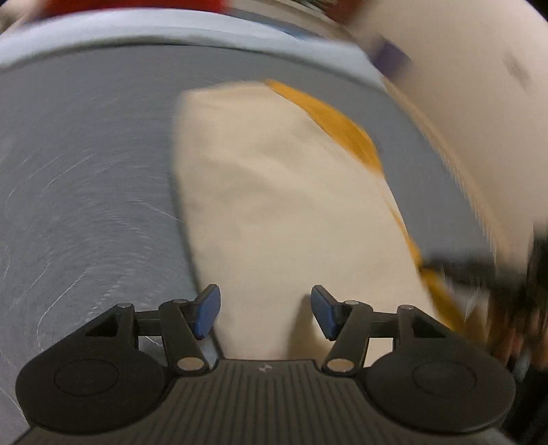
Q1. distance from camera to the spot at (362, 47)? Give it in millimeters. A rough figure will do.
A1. approximately 1276mm

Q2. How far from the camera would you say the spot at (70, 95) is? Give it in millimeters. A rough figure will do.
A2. approximately 244mm

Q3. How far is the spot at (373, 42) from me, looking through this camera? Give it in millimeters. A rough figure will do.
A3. approximately 1199mm

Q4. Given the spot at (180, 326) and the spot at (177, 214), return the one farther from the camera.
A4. the spot at (177, 214)

